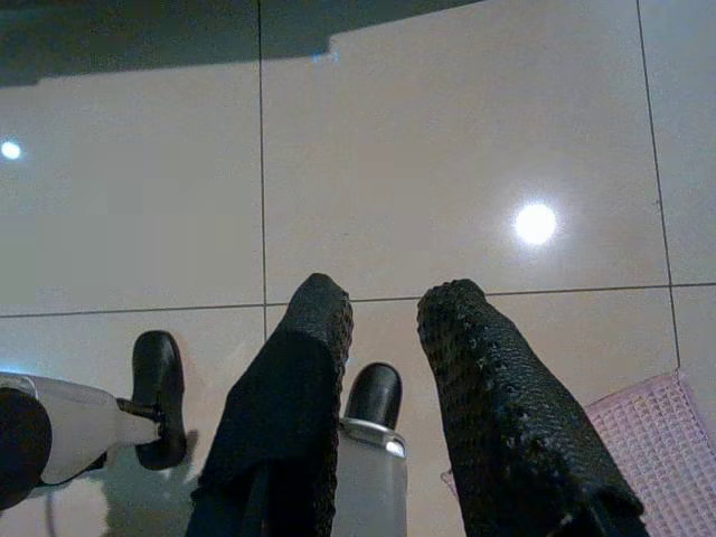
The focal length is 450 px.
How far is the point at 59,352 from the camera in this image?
0.678 meters

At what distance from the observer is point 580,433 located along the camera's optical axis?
59 mm

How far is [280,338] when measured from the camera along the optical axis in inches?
2.92

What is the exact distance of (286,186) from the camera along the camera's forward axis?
673mm

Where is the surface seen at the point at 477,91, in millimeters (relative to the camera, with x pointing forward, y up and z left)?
(662, 252, -174)

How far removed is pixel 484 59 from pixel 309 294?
681mm

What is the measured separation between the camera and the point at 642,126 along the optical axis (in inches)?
25.46

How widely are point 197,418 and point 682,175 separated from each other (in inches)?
30.53

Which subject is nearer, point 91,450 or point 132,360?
point 91,450

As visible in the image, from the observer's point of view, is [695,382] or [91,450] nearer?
[91,450]

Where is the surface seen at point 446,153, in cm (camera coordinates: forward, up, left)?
(66.0, 15.9, -12.9)

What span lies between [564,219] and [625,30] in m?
0.296

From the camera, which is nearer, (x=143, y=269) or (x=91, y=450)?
(x=91, y=450)

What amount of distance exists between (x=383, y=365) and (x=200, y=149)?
0.423m

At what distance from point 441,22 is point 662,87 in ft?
1.091

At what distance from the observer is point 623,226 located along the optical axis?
0.635 m

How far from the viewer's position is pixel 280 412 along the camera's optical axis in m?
0.061

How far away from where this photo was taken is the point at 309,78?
0.684 meters

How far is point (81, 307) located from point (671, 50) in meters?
0.946

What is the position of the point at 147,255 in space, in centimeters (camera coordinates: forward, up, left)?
(67.0, 1.1, 31.3)

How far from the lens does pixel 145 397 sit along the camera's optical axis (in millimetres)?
632
